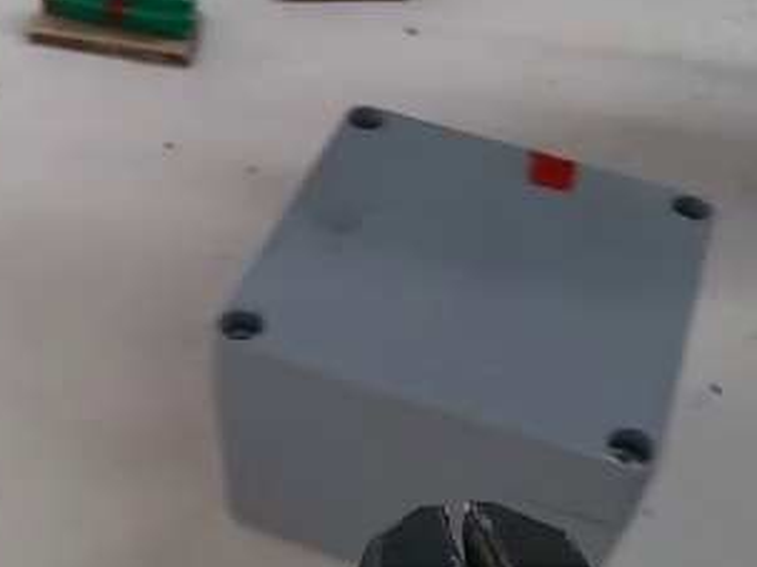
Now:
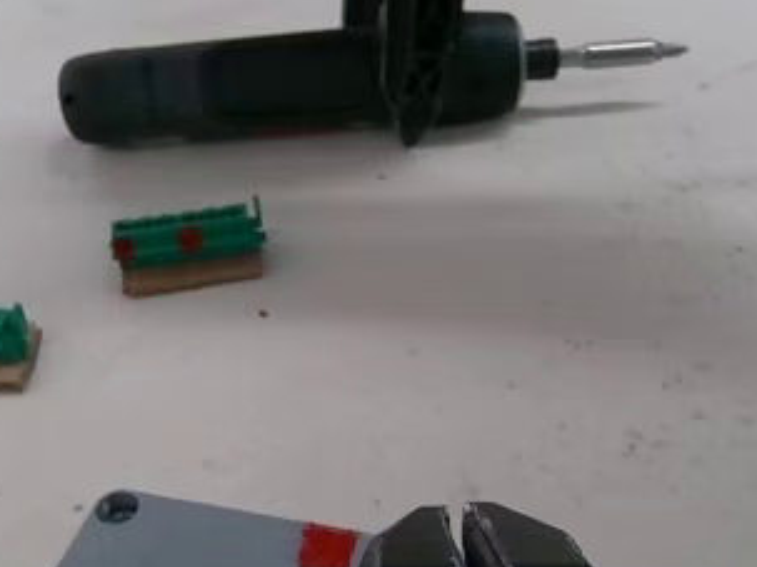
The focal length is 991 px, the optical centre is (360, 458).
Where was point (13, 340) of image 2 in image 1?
[183, 16]
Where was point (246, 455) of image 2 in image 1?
hidden
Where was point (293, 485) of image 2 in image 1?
hidden
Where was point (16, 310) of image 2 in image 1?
out of view
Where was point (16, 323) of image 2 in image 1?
out of view
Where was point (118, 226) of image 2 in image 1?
out of view
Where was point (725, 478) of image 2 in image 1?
out of view
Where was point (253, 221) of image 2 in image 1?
out of view
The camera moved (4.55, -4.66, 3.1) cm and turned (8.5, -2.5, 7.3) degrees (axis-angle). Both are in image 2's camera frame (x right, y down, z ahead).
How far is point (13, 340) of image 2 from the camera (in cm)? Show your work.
Match in image 1: (183, 16)
Lens distortion: small
With the camera's turn undone = (183, 16) rotated by (-8.5, 2.5, -7.3) degrees = (193, 206)
Shift in x = 193 - 13 = 180 px
Pixels from centre = 193 - 360 = -167 px
Depth = (focal length × move right - pixels from centre × move ahead) / shift = (991 × 4.55 - (-167) × 3.1) / 180 = (4509.05 - (-517.7)) / 180 = 5026.75 / 180 = 27.9 cm
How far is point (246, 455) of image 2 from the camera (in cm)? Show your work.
Match in image 1: hidden, so can't triangulate
Estimated depth ≈ 25.8 cm
